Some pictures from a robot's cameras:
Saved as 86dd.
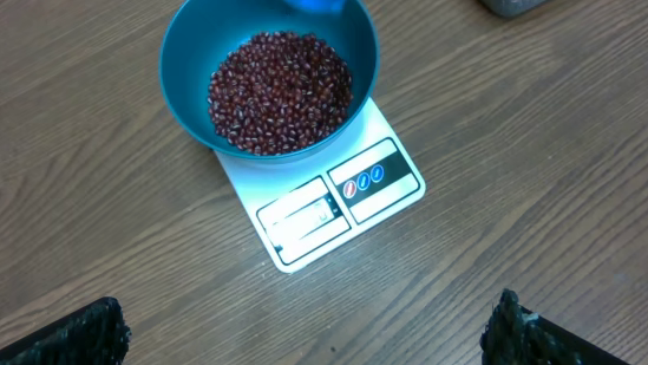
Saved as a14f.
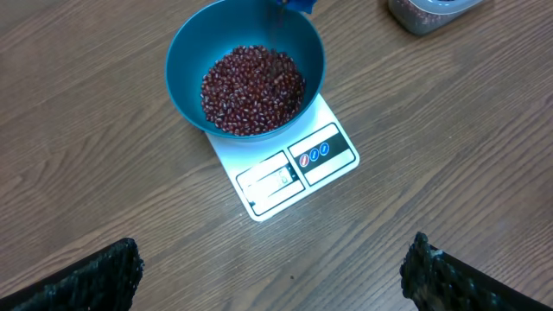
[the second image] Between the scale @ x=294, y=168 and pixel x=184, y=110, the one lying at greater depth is the scale @ x=294, y=168.
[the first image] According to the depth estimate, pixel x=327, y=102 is 32.5 centimetres from the camera.
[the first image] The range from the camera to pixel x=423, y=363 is 32.1 centimetres.
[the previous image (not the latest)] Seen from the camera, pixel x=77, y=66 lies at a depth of 40.8 centimetres.
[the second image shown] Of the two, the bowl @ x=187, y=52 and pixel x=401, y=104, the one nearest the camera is the bowl @ x=187, y=52.
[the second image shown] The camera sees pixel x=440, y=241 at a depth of 32.8 centimetres.
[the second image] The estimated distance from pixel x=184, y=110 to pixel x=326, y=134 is 16.9 centimetres.
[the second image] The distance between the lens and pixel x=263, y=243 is 33.8 centimetres.
